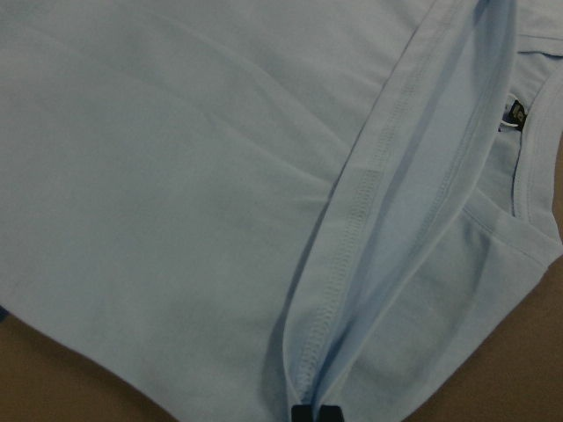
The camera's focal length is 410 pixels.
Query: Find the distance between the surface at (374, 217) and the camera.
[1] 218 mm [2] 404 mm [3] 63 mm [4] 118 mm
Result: 1
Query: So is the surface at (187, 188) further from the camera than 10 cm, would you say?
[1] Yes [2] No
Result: 1
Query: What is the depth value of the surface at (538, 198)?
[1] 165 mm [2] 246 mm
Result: 2
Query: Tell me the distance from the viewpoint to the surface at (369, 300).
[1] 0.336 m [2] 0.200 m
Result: 2
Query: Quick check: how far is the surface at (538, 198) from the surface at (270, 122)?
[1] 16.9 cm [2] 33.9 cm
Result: 1
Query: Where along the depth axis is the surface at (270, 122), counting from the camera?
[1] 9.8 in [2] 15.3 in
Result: 1
